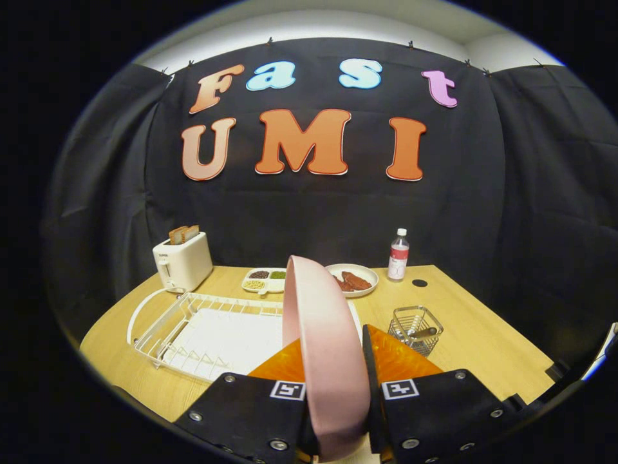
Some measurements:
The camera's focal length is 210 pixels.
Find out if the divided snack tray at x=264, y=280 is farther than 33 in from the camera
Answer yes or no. No.
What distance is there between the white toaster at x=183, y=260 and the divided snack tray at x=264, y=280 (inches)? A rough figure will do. 11
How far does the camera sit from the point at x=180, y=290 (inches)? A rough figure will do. 21
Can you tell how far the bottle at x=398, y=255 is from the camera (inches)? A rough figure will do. 24
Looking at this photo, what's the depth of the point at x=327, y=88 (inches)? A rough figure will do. 27
